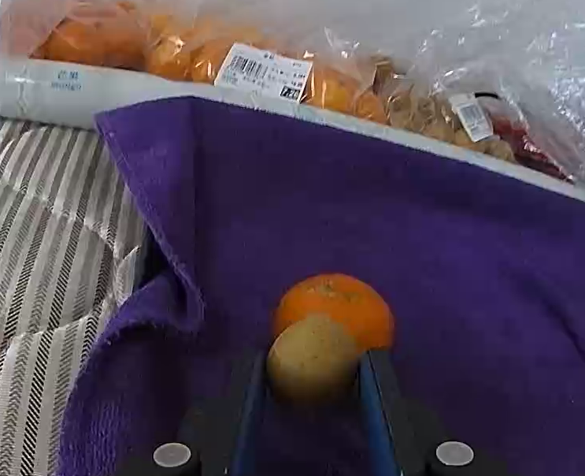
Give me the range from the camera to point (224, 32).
~31 cm

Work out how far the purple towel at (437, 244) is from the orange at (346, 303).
~11 cm

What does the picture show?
A gripper holds a round, yellowish-brown object in front of an orange fruit on a purple cloth, with striped fabric at the left and clear bags of food behind.

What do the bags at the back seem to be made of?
Clear plastic

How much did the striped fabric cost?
I can't tell the striped fabric's price from the photo.

